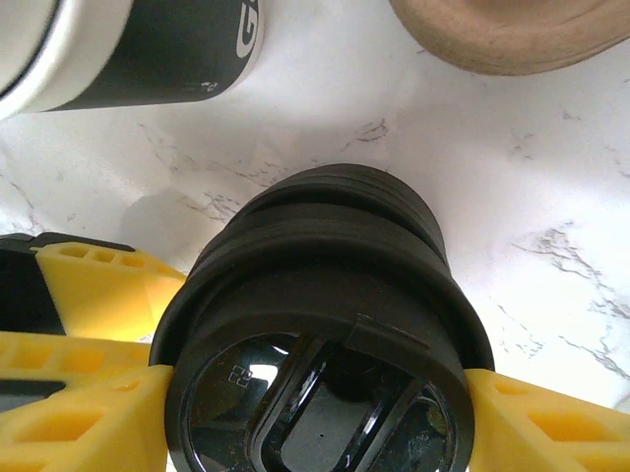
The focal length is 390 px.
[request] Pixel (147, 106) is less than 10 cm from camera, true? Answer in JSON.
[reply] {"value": false}
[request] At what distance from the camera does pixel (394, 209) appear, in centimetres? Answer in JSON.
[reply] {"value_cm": 12.2}
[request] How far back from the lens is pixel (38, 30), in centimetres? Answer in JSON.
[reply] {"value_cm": 6.7}
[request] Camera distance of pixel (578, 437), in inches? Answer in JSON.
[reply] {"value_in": 2.7}
